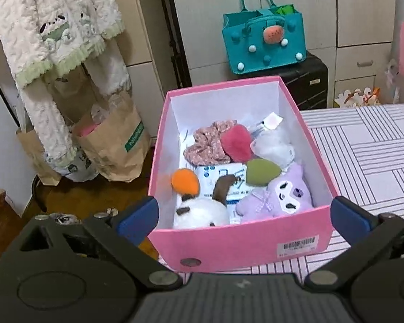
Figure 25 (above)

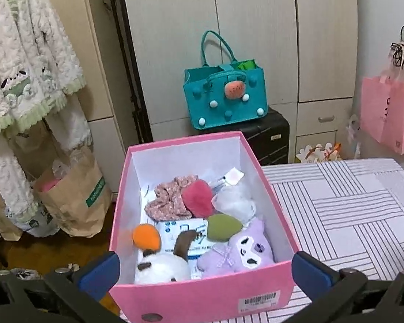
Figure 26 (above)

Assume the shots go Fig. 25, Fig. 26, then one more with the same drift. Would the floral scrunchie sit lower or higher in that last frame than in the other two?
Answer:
lower
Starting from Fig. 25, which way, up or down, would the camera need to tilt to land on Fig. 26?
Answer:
up
